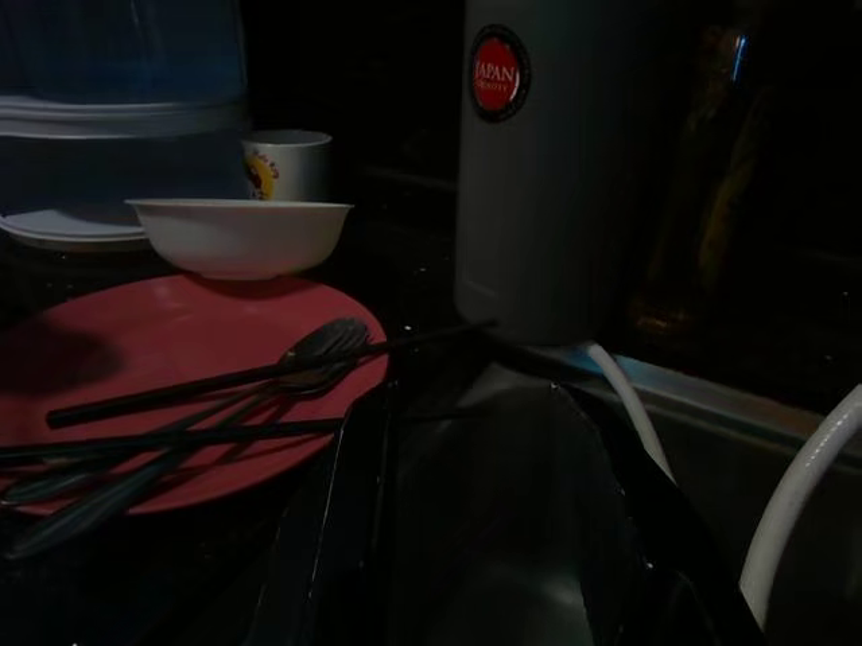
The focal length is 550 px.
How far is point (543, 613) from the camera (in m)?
0.398
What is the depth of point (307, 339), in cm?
31.5
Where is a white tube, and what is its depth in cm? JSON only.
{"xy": [824, 444], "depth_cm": 20.9}
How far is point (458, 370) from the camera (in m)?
0.349
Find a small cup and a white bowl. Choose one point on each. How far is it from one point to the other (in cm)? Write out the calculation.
Small cup: at (286, 160), depth ~ 48.2 cm
White bowl: at (217, 238), depth ~ 34.9 cm
Gap in the image plane ~ 8.8 cm
Depth gap = 48.2 - 34.9 = 13.3 cm
Distance = sqrt(gap in the image plane**2 + depth gap**2) = sqrt(8.8**2 + 13.3**2) = 15.9 cm
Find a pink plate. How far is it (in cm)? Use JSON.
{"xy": [154, 333], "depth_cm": 33.9}
